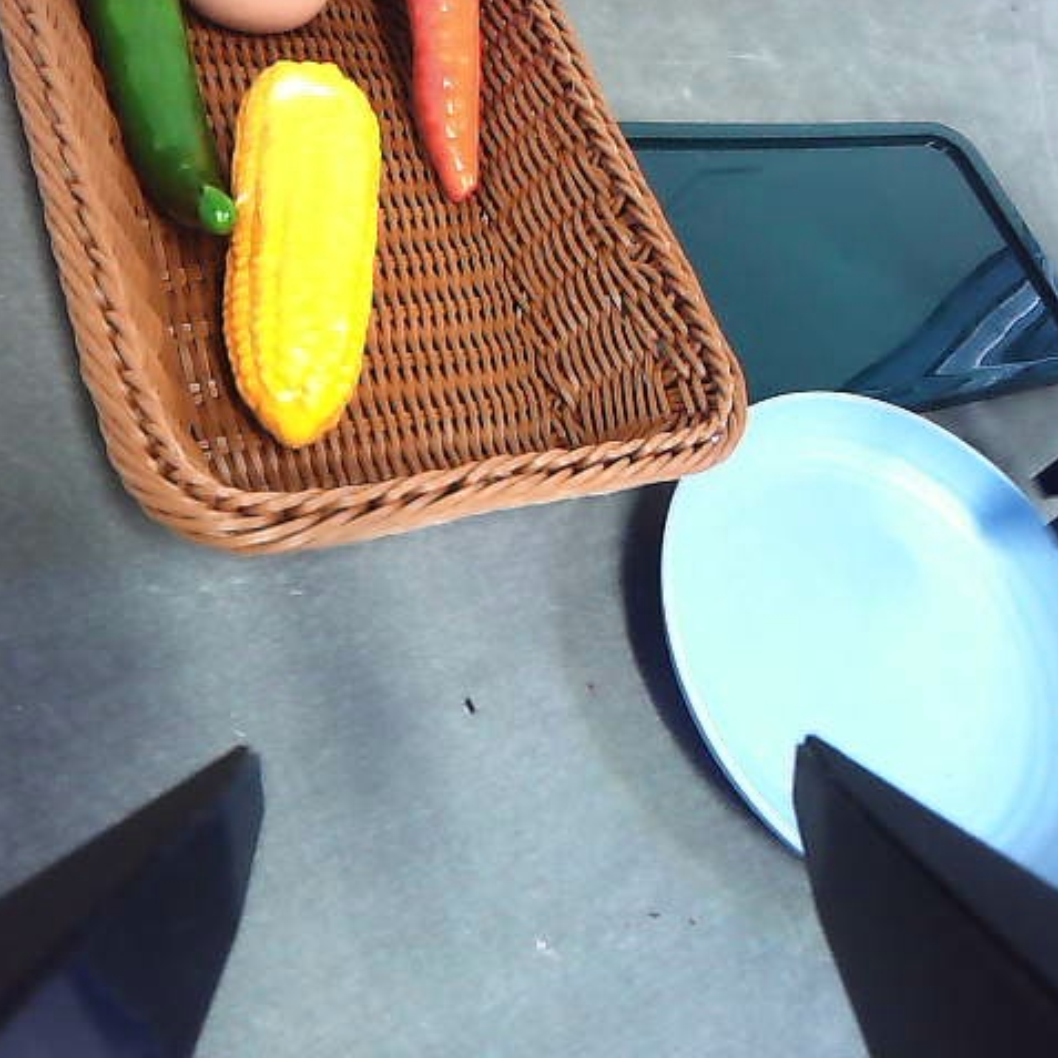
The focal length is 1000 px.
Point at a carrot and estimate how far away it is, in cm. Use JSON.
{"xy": [444, 85], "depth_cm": 38.3}
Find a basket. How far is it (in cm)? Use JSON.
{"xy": [537, 351], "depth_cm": 37.8}
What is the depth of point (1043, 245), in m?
0.567
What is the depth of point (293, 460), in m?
0.324
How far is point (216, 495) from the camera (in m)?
0.249
